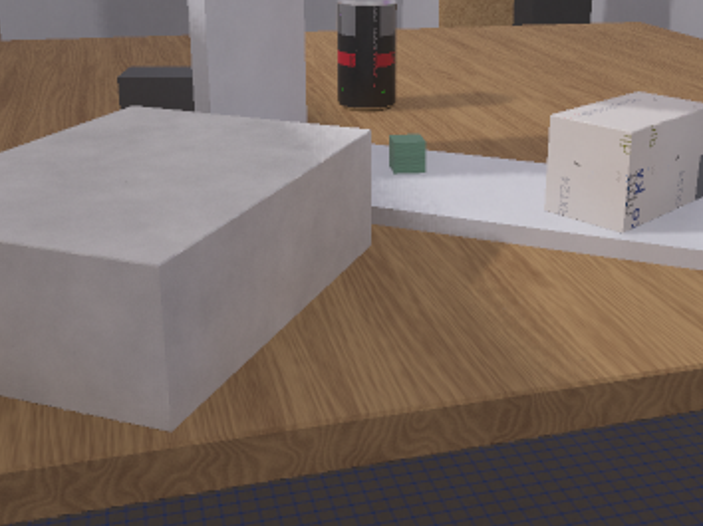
Q: Which is closer: the can located at 366,52, the cube located at 408,153?
A: the cube
Q: How far is the cube located at 408,153 to the can located at 366,52 (centimetres)?
A: ~28.4 cm
Q: How far is point 84,213 from me, looking through this camera (centimetres)?
A: ~49.0 cm
Q: What margin of depth does point 638,241 have over the box located at 106,259 (centimetres)?
A: ~20.9 cm
